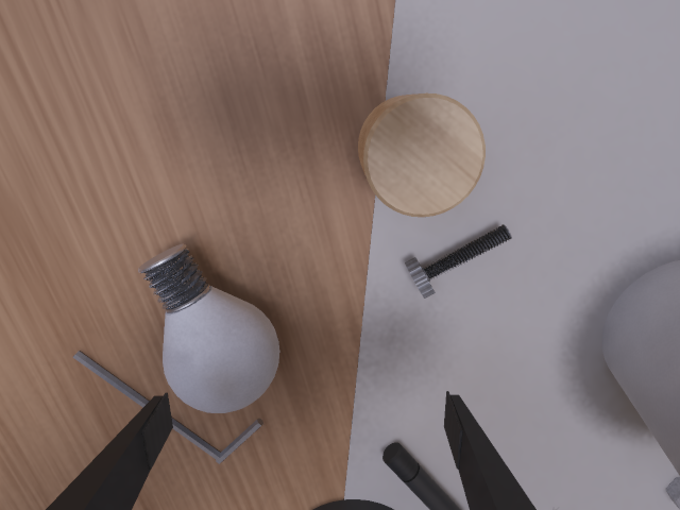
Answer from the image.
[INFO] wrist-cam vertical offset from the gripper axis to the bulb (inches; use signs: + is up): 0.2
[INFO] wrist-cam vertical offset from the gripper axis to the spot at pixel 33,135 (inches; count up as positive): 2.5
[INFO] wrist-cam vertical offset from the gripper axis to the cylinder (inches; count up as positive): 2.4
[INFO] wrist-cam vertical offset from the gripper axis to the bolt (inches; positive means up): 0.9
[INFO] wrist-cam vertical offset from the gripper axis to the hex key (inches; use signs: + is up): -2.0
[INFO] wrist-cam vertical offset from the gripper axis to the spot at pixel 562,270 (inches; use signs: + is up): 0.6
[INFO] claw tip to the spot at pixel 332,239 distance (inches): 2.6
[INFO] the cylinder ahead of fingertips along the approach axis (inches): 1.0
